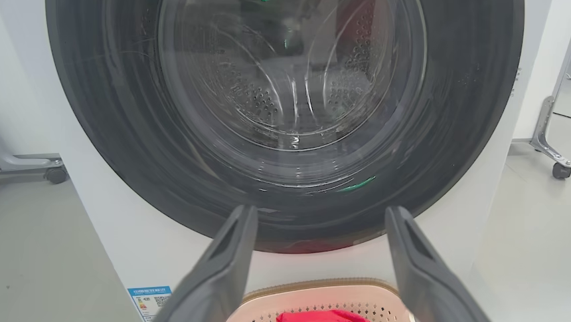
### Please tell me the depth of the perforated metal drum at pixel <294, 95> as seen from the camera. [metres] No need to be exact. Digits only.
0.41

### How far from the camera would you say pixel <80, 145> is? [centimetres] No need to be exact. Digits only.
41

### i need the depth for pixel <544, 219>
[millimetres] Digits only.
888

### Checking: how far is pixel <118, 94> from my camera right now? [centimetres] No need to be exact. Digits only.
37

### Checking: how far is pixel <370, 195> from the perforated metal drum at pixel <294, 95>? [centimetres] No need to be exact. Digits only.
16

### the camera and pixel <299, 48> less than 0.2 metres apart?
Nope

